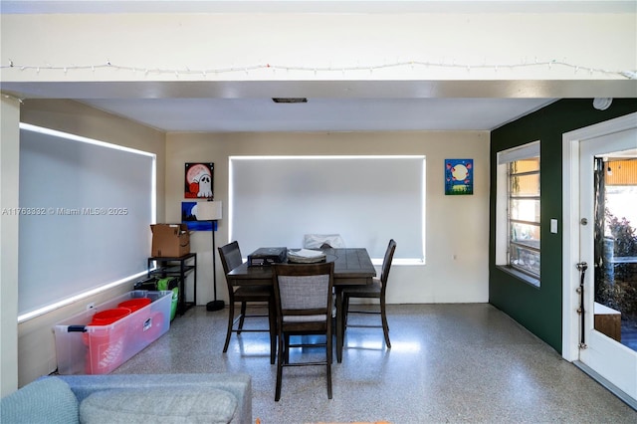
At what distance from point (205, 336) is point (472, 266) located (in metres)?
3.59

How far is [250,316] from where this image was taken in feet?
11.2

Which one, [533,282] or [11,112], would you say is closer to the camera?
[11,112]

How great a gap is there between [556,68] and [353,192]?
8.71 feet

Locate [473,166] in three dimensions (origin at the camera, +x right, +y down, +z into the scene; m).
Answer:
(2.17, -0.63, 3.84)

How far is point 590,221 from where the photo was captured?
7.64 ft

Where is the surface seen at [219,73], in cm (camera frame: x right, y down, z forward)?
(-51, -72, 142)

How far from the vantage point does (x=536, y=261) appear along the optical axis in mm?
3094

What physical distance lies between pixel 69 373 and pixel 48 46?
2477 mm

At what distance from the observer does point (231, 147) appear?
153 inches

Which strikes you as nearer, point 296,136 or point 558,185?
point 558,185

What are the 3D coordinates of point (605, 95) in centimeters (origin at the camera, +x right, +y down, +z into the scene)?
(170, -69, 162)

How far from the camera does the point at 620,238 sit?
7.05 ft

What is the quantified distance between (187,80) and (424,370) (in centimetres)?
275

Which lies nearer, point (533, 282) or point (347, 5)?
point (347, 5)

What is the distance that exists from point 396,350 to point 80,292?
3.08 meters

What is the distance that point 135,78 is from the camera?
4.66ft

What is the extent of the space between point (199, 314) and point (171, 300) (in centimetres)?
49

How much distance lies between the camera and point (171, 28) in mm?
1430

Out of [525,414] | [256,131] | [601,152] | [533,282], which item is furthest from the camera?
[256,131]

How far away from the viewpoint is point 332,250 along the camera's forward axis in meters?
3.41

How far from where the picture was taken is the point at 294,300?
6.82ft

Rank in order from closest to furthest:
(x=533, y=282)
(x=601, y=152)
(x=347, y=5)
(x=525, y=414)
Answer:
(x=347, y=5), (x=525, y=414), (x=601, y=152), (x=533, y=282)
